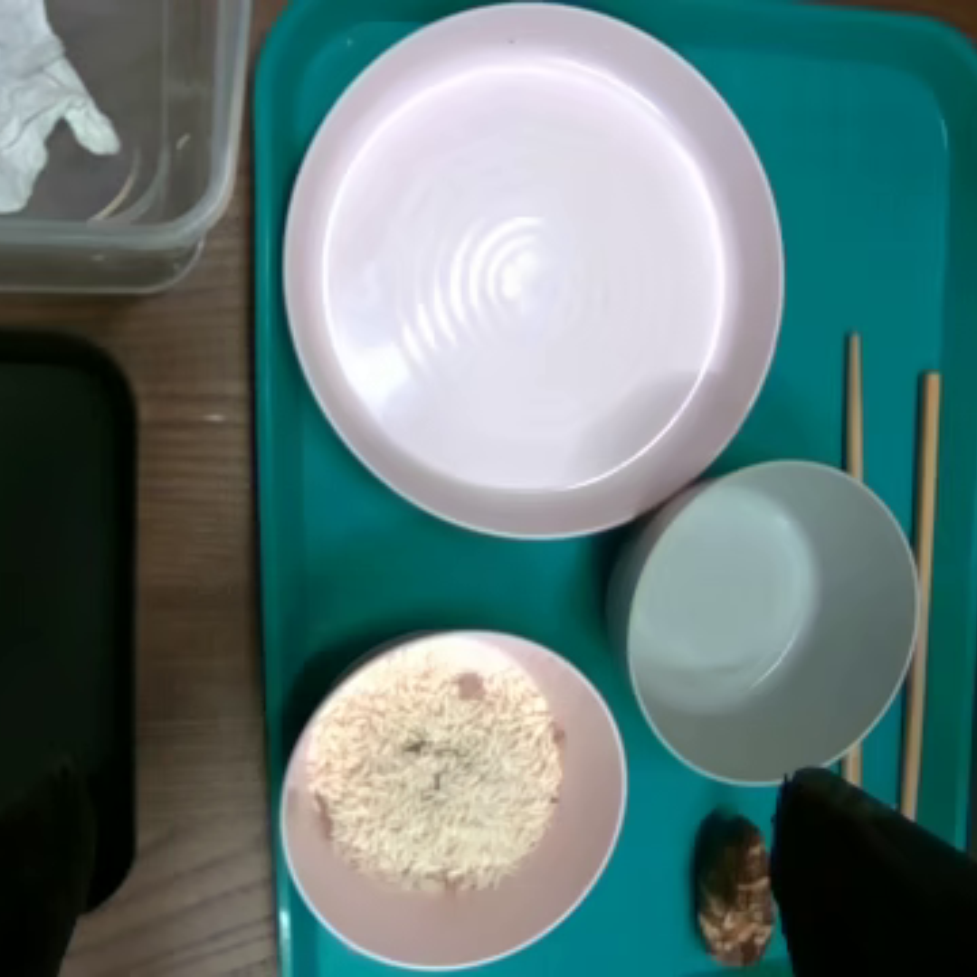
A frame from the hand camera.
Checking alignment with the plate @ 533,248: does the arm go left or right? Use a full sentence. Horizontally, the plate @ 533,248 is offset from the gripper to the right.
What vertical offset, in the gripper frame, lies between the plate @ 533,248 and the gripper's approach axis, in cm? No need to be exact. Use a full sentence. In tool coordinates, the vertical delta from the gripper's pointing axis to the plate @ 533,248 is 1 cm up.
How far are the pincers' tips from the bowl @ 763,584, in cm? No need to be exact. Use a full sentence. The bowl @ 763,584 is located 30 cm from the end effector's fingertips.
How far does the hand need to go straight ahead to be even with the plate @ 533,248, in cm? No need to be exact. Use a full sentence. The along-axis distance from the fingertips to the plate @ 533,248 works out to 26 cm.
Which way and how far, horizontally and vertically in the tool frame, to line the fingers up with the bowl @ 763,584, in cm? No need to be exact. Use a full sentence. The sideways and vertical offset from the gripper's axis to the bowl @ 763,584 is 14 cm right and 12 cm down.
